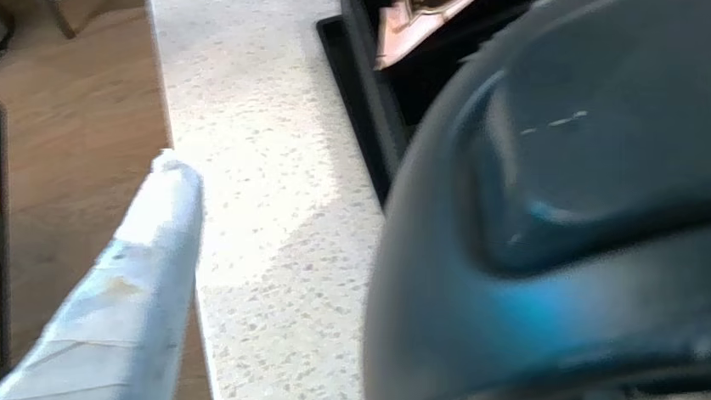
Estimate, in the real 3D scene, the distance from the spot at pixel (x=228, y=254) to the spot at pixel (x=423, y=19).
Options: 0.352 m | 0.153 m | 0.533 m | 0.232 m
0.153 m
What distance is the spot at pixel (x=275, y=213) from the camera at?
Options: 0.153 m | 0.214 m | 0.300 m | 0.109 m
0.300 m
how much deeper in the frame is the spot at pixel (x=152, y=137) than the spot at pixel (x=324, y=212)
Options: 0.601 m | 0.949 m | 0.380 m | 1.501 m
0.949 m
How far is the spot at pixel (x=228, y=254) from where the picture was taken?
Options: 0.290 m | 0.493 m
0.290 m
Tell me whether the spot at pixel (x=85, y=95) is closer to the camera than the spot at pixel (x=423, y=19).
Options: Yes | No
No
